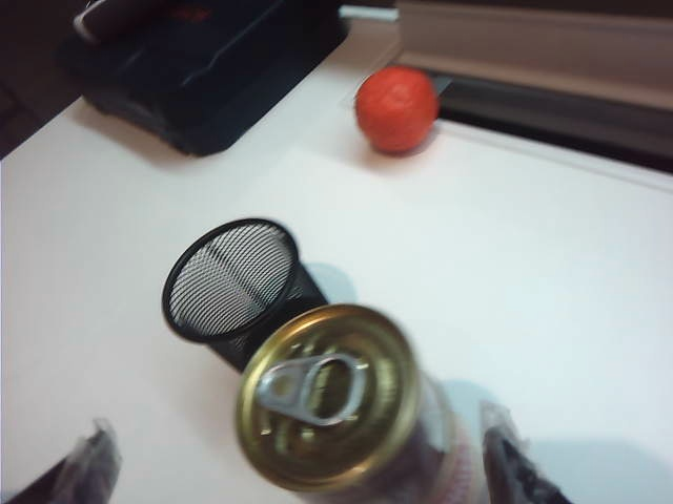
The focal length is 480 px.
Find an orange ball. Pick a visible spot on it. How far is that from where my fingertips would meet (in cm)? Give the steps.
Where the fingertips would meet: at (297, 436), depth ≈ 9.6 cm
Orange ball: at (395, 100), depth ≈ 40.0 cm
Ahead = object depth − fingertip depth = 40.0 − 9.6 = 30.4 cm
Right of the fingertips ≈ 5.3 cm
Down from the fingertips ≈ -16.3 cm
Distance = √(ahead² + right² + down²) = √(30.4² + 5.3² + (-16.3)²) = 34.9 cm
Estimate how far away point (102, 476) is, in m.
0.089
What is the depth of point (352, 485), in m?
0.114
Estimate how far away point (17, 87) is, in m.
1.939
